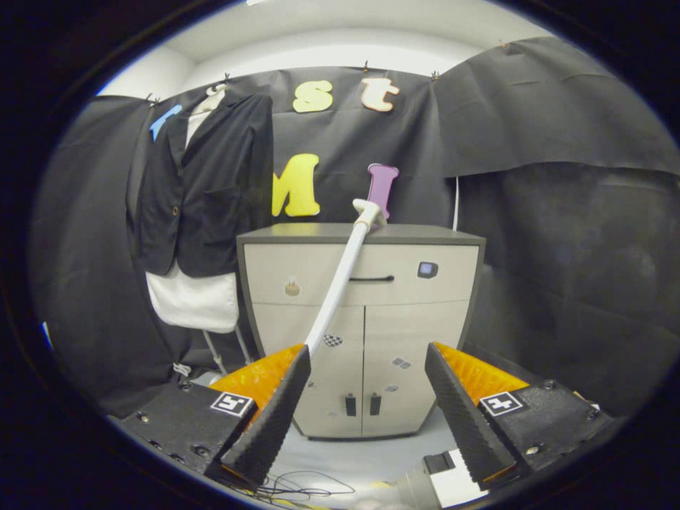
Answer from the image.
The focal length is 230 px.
Q: ok so the beige cabinet located at (407, 283) and the garment steamer located at (342, 280), which one is further away from the camera in this shot
A: beige cabinet
Q: Which sits closer to the camera, the white garment located at (195, 301) or the surface at (377, 244), in this frame?
A: surface at (377, 244)
Q: The surface at (316, 421) — depth, in centimeters? Digits only.
A: 63.3
Q: Less than 20 centimeters between the lens and the surface at (406, 295)?
A: No.
Q: Depth to the surface at (195, 236), please. (Unit: centimeters) Digits only.
A: 50.6
Q: How far into the scene is the surface at (313, 335), counting from the camera, in centimeters? Digits only.
A: 32.1
